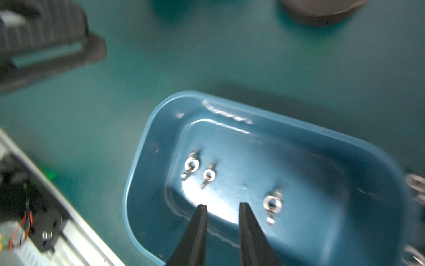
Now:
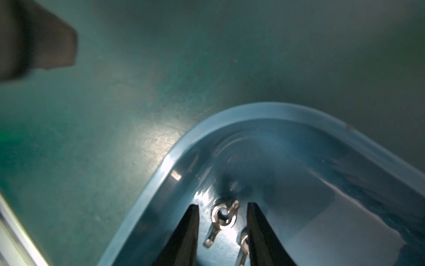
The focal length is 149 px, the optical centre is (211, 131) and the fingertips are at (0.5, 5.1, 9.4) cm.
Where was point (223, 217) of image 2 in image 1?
[192, 166]
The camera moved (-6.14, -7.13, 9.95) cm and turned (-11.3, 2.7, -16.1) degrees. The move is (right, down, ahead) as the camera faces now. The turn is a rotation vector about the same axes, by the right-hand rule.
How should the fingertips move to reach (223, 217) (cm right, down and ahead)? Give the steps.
Same point in image 1: (192, 166)
Lens distortion: small
Without the rotation = (192, 166) rotated by (11.3, -2.7, 16.1) degrees = (181, 129)
Disparity in y = 129 - 217 = -88 px
Pixels from centre = 129 - 131 = -2 px
Depth = (focal length · move down - pixels from centre · move ahead) / disparity = (149 · (-7.13) - (-2) · 9.95) / (-88) = (-1062.37 - (-19.9)) / (-88) = -1042.47 / (-88) = 11.8 cm
Right of the camera ≈ 0.9 cm
Down from the camera ≈ 6.3 cm
Offset = (right, down, depth) - fingertips = (0.9, 6.3, 11.8) - (0.5, 5.1, 9.4) = (0.4, 1.2, 2.4) cm
Is that point where the fingertips would close? no
